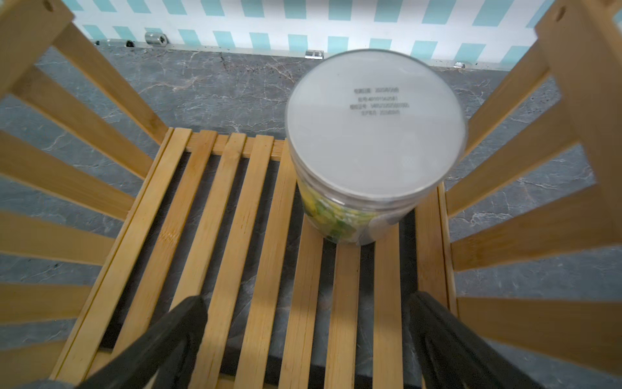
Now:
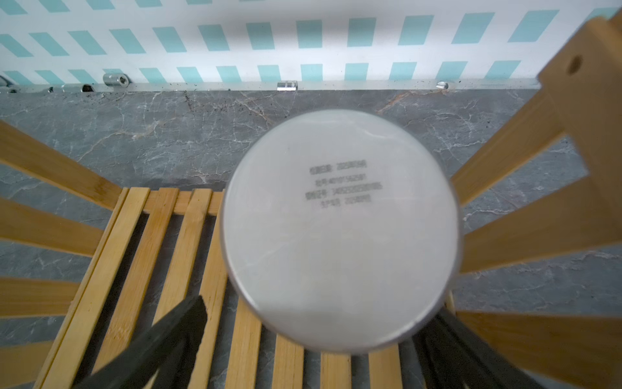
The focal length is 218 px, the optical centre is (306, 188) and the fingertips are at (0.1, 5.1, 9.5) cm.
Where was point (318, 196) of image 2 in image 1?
[359, 108]
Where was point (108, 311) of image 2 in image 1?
[156, 226]
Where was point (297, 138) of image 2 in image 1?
[341, 68]
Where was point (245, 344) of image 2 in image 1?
[273, 252]
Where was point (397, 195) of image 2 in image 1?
[420, 112]
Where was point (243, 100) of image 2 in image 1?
[274, 64]
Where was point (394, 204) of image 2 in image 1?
[417, 117]
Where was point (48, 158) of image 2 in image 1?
[121, 86]
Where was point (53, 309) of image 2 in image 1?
[115, 212]
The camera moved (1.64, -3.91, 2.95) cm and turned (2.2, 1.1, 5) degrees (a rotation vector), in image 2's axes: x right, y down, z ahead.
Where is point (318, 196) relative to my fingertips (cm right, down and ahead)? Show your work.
Same point in image 1: (359, 108)
Lens distortion: small, but non-square pixels can throw off triangulation
Estimated depth ≈ 8.2 cm
Right of the camera = (x - centre x) * depth / focal length = (318 - 306) * 8.2 / 218 = 0.5 cm
Down from the camera = (y - centre y) * depth / focal length = (196 - 188) * 8.2 / 218 = 0.3 cm
Offset = (right, down, depth) - fingertips = (0.5, 0.3, 8.2) - (0.1, 5.1, 9.5) = (0.4, -4.8, -1.3) cm
Between the fingers? no
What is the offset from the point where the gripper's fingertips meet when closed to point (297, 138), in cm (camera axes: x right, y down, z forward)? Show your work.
Same point in image 1: (341, 68)
Lens distortion: small, but non-square pixels can throw off triangulation
Estimated depth ≈ 9.5 cm
Right of the camera = (x - centre x) * depth / focal length = (297 - 306) * 9.5 / 218 = -0.4 cm
Down from the camera = (y - centre y) * depth / focal length = (138 - 188) * 9.5 / 218 = -2.2 cm
Offset = (right, down, depth) - fingertips = (-0.4, -2.2, 9.5) - (0.1, 5.1, 9.5) = (-0.5, -7.3, 0.0) cm
Between the fingers? no
